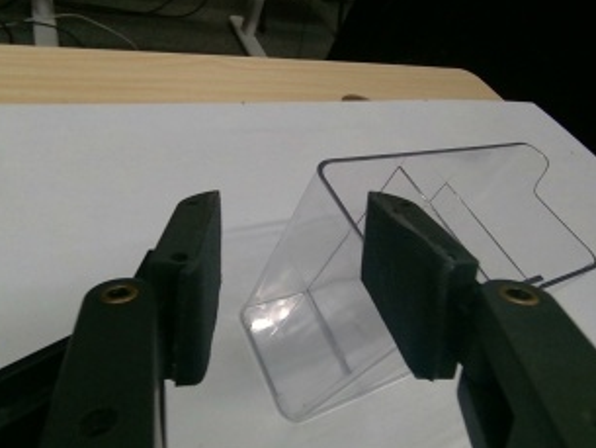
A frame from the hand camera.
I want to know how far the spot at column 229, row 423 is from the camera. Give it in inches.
7.1
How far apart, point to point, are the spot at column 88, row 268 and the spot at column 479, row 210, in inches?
7.4
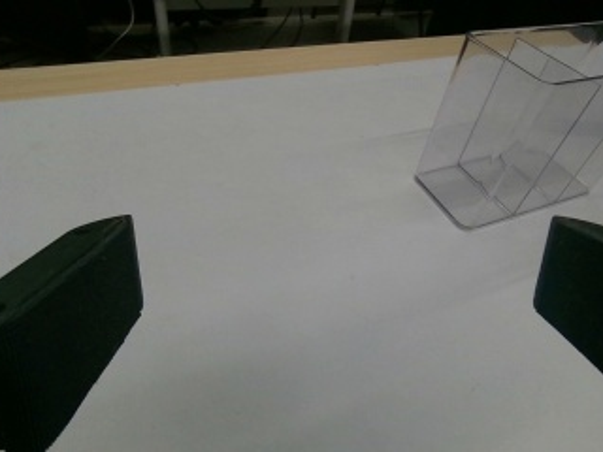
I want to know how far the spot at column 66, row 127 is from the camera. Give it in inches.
11.8
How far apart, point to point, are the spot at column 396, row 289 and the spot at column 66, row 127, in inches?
10.1
